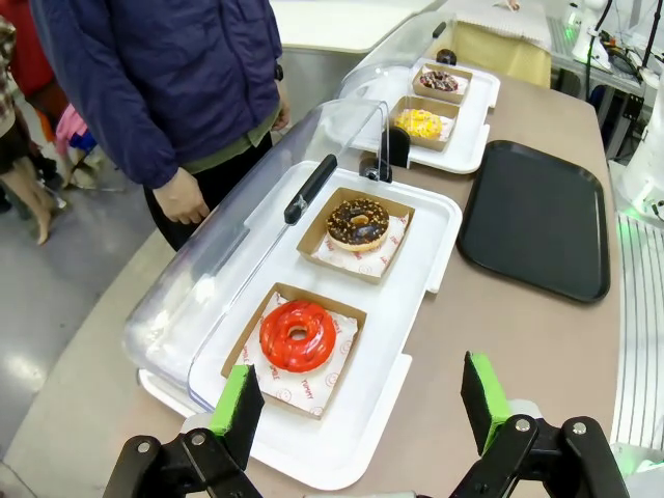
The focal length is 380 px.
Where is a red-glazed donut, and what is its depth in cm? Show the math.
Pixel: (294, 355)
Endpoints: (260, 336), (335, 336)
Size in pixels = 335 − 260 = 75 px
True size ≈ 8.9 cm
Depth = focal length × true size / size in pixels = 380 × 8.9 / 75 = 45.1 cm
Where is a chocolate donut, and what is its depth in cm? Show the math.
Pixel: (358, 223)
Endpoints: (327, 225), (388, 225)
Size in pixels = 388 − 327 = 61 px
True size ≈ 8.9 cm
Depth = focal length × true size / size in pixels = 380 × 8.9 / 61 = 55.4 cm
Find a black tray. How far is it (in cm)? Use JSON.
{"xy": [533, 227], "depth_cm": 56.6}
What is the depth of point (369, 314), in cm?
48.3
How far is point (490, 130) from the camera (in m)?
0.74
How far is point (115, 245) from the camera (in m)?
1.87
